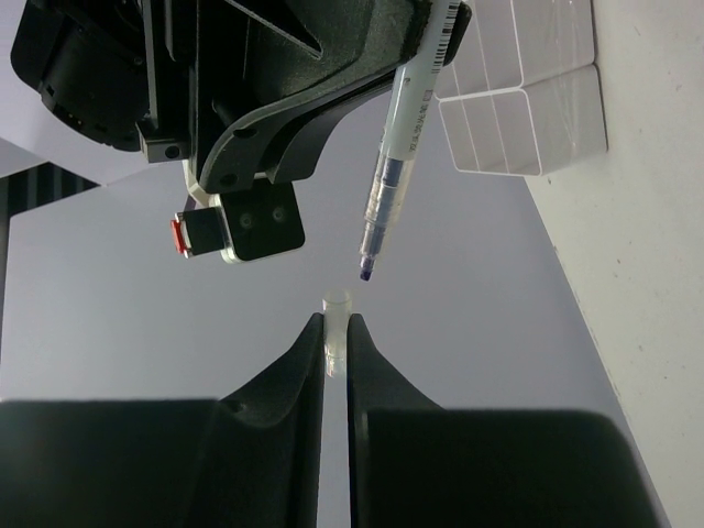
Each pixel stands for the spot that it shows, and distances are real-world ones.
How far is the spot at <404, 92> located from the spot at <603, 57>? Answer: Around 0.398 meters.
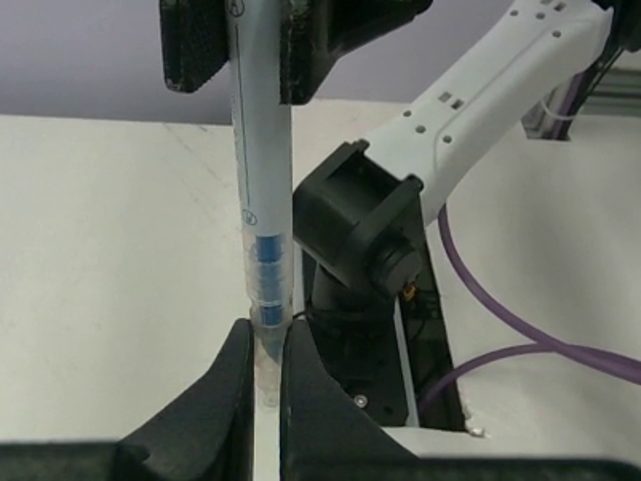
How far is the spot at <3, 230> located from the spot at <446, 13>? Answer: Around 0.472 meters.
